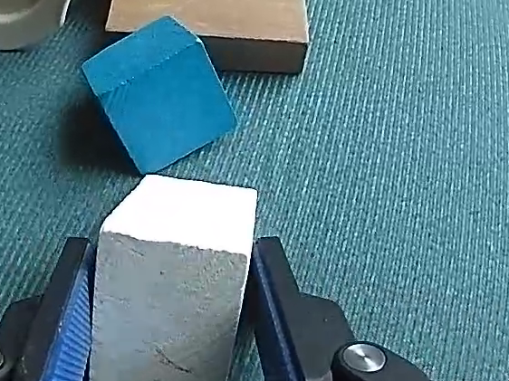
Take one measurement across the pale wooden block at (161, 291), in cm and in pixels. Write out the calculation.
True size ≈ 3.0 cm
Edges: (94, 280), (241, 305)
Apparent size = sqrt((241 - 94)^2 + (305 - 280)^2) = 149 px
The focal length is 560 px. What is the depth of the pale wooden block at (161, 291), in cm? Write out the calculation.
Distance = focal length * true size / apparent size = 560 * 3.0 / 149 = 11.3 cm
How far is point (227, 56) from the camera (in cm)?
16.4
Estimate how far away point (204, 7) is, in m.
0.165
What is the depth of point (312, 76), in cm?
16.6
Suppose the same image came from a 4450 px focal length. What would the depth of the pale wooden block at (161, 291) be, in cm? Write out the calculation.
Distance = focal length * true size / apparent size = 4450 * 3.0 / 149 = 89.6 cm
